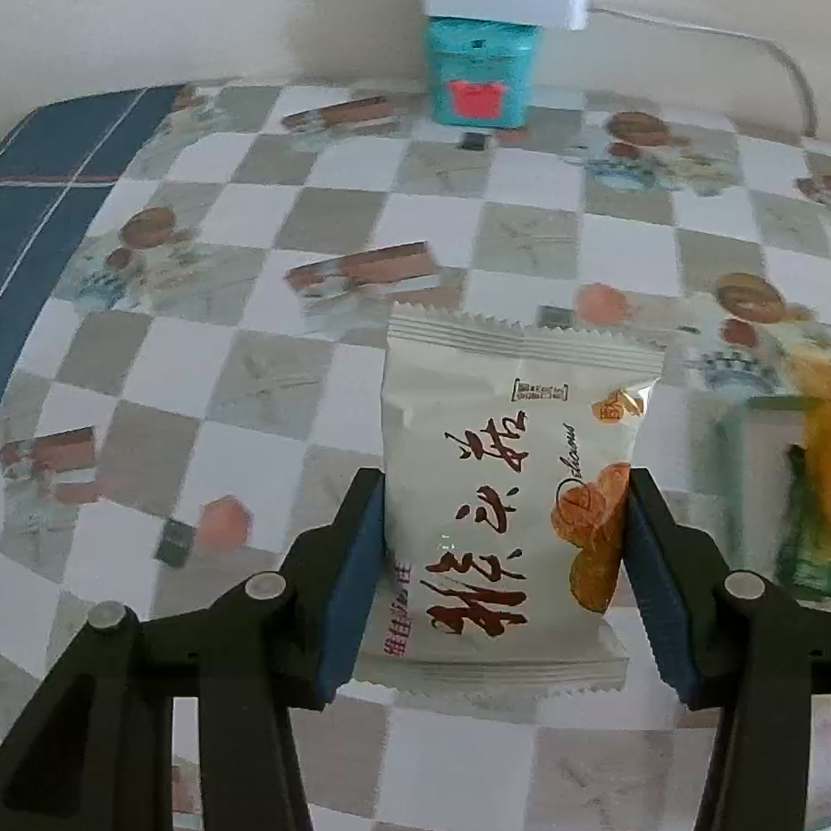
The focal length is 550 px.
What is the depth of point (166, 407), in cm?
27.1
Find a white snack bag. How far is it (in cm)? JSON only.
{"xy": [507, 427], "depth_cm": 11.4}
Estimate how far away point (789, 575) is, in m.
0.216
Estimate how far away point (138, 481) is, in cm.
24.7
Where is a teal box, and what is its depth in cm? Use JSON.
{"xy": [482, 63], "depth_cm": 34.4}
